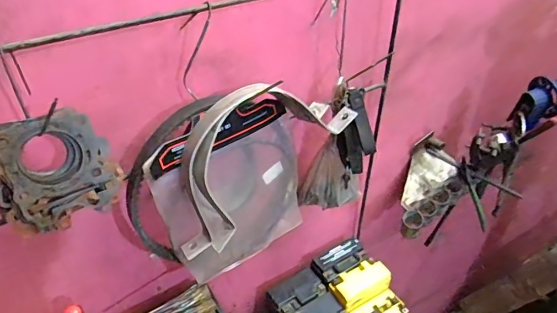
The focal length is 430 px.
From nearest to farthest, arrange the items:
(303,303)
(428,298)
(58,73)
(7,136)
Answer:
(7,136) → (58,73) → (303,303) → (428,298)

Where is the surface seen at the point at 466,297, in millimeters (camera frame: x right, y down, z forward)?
(648, 487, 1490)

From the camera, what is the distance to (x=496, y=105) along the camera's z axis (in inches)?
46.27

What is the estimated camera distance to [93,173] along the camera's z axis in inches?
19.14

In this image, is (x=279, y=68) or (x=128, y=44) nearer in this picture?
(x=128, y=44)

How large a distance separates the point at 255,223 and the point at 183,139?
20.1cm

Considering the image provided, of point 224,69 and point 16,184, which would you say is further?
point 224,69

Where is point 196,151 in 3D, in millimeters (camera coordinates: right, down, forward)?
(-98, -6, 514)

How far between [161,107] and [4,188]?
205mm

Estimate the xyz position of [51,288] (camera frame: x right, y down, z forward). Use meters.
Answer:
(-0.325, 0.189, 0.616)

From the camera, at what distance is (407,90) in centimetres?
86.3

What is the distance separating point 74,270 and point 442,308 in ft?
4.390

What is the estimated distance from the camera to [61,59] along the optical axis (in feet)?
1.527

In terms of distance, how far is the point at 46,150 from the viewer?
51.8 cm

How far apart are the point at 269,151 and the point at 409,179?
0.430 meters

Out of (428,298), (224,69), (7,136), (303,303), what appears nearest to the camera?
(7,136)

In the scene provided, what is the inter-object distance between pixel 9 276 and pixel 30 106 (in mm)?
257

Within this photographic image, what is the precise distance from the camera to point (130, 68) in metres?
0.521

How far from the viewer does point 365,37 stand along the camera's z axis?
730 mm

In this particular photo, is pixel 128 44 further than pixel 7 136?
Yes

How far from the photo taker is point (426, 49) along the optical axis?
83.3 centimetres

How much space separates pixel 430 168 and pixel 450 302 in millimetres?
832

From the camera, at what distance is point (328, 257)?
2.938 feet
